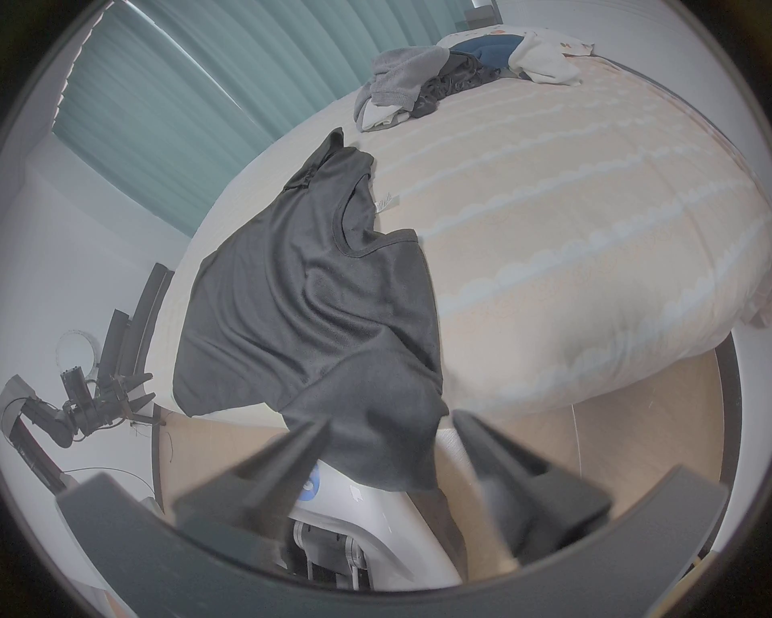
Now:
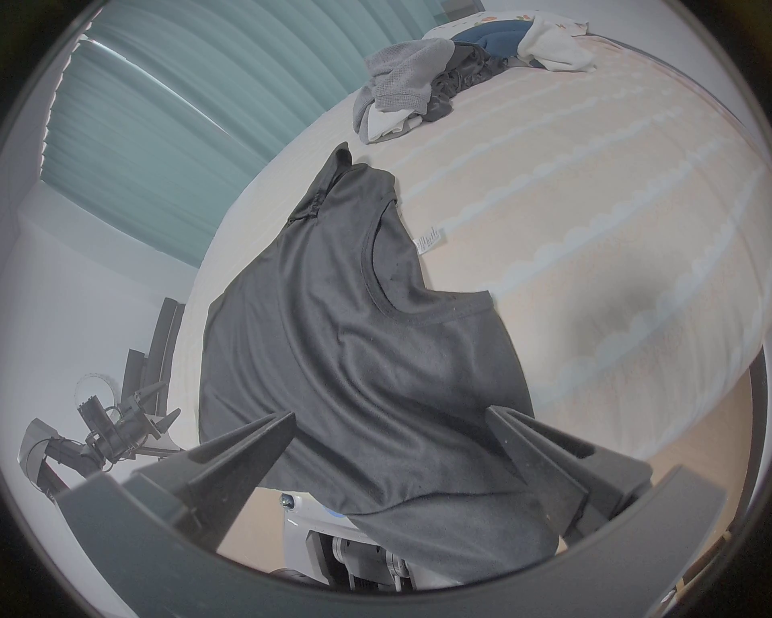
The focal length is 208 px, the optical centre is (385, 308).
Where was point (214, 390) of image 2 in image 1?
[194, 332]
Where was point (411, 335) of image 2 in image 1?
[357, 264]
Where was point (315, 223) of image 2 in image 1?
[305, 192]
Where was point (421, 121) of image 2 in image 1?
[408, 116]
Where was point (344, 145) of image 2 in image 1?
[338, 130]
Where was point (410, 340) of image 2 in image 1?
[356, 268]
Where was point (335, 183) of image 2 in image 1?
[326, 160]
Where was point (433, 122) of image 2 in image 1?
[418, 118]
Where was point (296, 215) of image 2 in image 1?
[290, 185]
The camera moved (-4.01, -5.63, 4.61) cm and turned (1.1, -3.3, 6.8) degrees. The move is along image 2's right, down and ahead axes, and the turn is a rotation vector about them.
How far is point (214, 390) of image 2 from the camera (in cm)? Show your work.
Same point in image 1: (194, 332)
Lens distortion: too large to triangulate
Estimated depth ≈ 31.7 cm
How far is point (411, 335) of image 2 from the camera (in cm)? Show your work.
Same point in image 1: (357, 264)
Lens distortion: small
Corrected for the turn = (357, 264) rotated by (-1.1, 3.3, -6.8) degrees = (364, 271)
Parallax in y = 271 − 335 = -64 px
Pixels from centre = 271 − 308 = -37 px
Depth = (focal length × move down − pixels from centre × move ahead) / parallax = (208 × (-5.63) − (-37) × 4.61) / (-64) = (-1171.04 − (-170.57)) / (-64) = -1000.47 / (-64) = 15.6 cm
